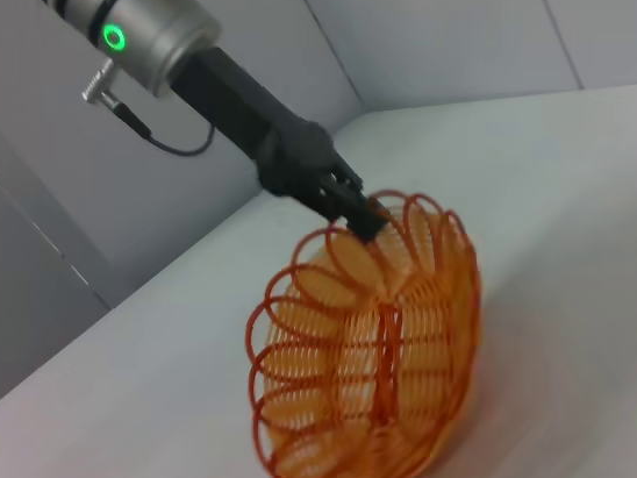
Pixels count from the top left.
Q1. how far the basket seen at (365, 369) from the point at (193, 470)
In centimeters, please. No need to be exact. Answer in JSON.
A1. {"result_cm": 14}

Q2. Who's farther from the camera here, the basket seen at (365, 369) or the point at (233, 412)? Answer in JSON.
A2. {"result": "point at (233, 412)"}

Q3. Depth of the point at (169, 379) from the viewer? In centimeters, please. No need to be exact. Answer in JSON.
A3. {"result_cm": 60}

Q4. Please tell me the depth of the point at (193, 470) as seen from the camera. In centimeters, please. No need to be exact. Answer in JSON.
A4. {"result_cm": 46}

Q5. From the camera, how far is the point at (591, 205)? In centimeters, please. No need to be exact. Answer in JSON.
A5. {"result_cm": 46}

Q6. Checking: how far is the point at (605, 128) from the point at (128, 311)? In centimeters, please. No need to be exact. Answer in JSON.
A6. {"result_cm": 54}

